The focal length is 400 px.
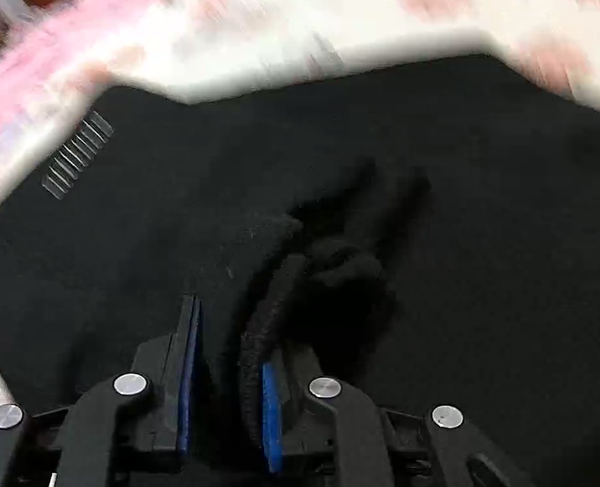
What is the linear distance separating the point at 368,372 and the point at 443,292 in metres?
0.041

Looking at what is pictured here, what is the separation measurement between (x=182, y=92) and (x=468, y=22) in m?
0.276

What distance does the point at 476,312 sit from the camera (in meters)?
0.135

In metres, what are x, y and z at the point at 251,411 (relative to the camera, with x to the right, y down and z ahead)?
(-0.011, 0.042, 0.093)

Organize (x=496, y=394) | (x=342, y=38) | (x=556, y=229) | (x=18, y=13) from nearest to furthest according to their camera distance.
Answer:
(x=496, y=394), (x=556, y=229), (x=342, y=38), (x=18, y=13)

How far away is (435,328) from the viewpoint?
135 mm

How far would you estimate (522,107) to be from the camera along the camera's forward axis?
7.05 inches

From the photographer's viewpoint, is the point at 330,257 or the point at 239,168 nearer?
the point at 330,257

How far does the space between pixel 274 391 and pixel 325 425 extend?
1.4cm

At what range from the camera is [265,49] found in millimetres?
356

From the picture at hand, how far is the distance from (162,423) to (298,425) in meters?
0.027

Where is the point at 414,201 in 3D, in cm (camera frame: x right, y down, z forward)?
(4.9, -1.7, 16.4)

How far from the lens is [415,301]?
0.141 metres

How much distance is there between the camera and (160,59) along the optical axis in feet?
1.464

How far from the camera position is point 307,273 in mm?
112

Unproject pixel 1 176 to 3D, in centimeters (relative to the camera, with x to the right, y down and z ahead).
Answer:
(-35.4, -7.7, 37.6)

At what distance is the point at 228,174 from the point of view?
17.9 centimetres

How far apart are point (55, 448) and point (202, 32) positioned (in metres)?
0.516

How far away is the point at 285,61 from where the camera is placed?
326 mm

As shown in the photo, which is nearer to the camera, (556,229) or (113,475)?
(113,475)

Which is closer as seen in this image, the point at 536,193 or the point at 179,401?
the point at 179,401

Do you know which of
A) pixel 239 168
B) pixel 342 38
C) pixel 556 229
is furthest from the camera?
pixel 342 38

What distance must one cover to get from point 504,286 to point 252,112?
0.151 m
